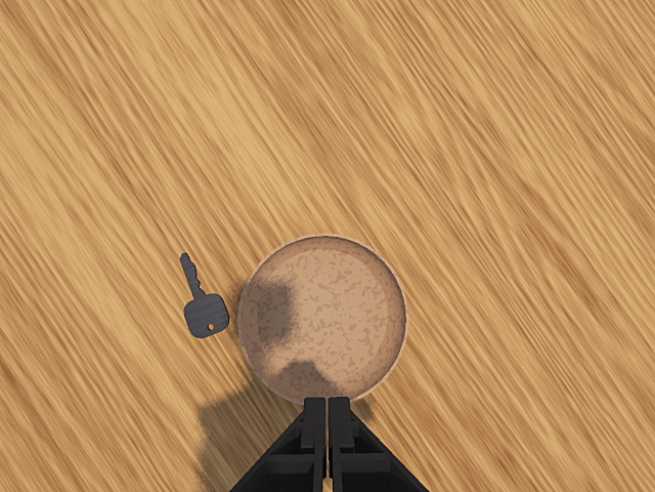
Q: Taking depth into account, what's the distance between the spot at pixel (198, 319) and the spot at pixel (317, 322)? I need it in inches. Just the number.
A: 3.0
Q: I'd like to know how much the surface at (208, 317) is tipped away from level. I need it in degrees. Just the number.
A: 0
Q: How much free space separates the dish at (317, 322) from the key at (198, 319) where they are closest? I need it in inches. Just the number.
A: 0.5
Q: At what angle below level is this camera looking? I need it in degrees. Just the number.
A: 84
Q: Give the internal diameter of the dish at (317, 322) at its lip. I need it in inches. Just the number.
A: 4.0
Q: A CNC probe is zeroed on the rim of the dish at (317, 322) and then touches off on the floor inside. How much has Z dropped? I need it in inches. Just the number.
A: 0.6
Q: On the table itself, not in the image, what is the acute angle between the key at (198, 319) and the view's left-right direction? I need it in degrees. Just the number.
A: 69
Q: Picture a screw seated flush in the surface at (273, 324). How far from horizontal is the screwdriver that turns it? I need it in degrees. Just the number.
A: 90
